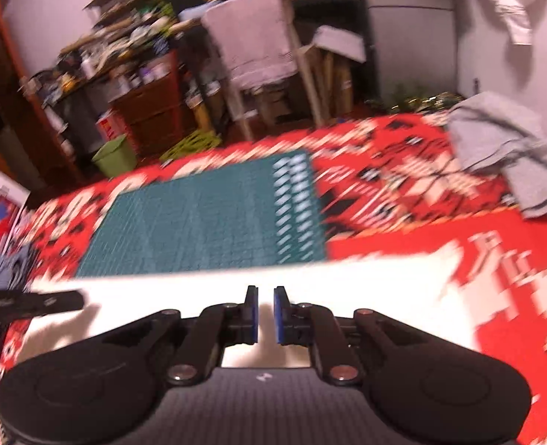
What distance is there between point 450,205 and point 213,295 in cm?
22.2

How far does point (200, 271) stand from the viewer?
0.774 feet

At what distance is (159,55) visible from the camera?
131.0 centimetres

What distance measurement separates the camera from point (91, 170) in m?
1.819

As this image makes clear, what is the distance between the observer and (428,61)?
3.700 ft

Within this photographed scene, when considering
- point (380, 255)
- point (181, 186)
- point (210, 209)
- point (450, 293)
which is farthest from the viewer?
point (181, 186)

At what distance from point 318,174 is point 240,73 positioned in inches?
34.36

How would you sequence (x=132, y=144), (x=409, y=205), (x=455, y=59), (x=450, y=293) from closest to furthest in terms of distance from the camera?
1. (x=450, y=293)
2. (x=409, y=205)
3. (x=455, y=59)
4. (x=132, y=144)

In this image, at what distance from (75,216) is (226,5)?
88.3 cm

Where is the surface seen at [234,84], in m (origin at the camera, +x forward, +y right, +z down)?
(1.004, -0.151, -0.553)

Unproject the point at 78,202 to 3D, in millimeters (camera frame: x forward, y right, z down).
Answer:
(425, -367, -40)

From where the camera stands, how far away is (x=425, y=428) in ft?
0.114

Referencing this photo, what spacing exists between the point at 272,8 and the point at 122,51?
1.047 meters

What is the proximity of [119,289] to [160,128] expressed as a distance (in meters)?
1.627

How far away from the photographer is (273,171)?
32.2 cm

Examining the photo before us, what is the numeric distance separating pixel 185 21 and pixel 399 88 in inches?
45.64

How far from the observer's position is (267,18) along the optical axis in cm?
79.2

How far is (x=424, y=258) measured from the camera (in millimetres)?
170

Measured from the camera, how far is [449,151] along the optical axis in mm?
272

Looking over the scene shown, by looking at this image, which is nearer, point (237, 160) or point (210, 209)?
point (210, 209)

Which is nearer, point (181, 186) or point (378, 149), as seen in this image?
point (378, 149)

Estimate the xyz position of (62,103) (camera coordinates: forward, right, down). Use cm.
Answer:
(154.4, -165.0, -94.7)

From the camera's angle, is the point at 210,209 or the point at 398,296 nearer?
the point at 398,296
